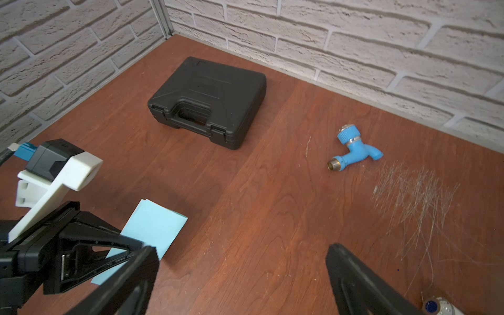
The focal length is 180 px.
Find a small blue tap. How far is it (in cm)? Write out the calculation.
Position in the image: (349, 136)
Opposite edges: (345, 125), (356, 162)
Apparent size = sqrt((356 - 345)^2 + (162 - 125)^2) = 39 px
Actual size: about 7.4 cm
Depth = focal length * actual size / apparent size = 180 * 7.4 / 39 = 34.2 cm
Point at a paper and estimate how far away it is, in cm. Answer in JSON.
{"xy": [155, 224], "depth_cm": 25.7}
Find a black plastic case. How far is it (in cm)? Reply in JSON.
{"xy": [209, 99], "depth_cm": 38.6}
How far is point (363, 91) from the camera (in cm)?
47.1
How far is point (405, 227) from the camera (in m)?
0.306
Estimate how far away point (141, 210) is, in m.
0.254
